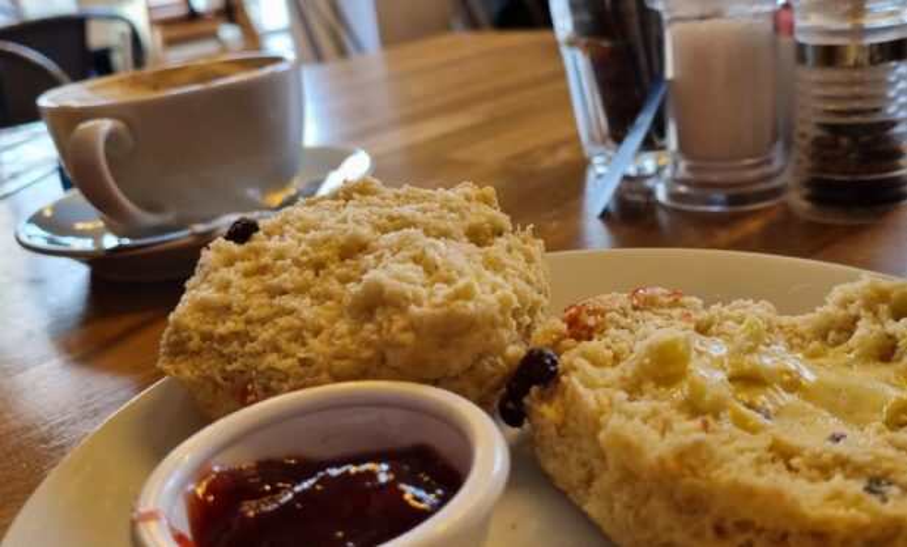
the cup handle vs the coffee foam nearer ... The cup handle.
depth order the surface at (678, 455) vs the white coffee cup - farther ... The white coffee cup.
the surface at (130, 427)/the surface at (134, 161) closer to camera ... The surface at (130, 427).
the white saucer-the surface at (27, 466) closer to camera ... The surface at (27, 466).
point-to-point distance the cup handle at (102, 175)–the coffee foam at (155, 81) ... 10.1cm.
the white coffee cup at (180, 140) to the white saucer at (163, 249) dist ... 5.4cm.
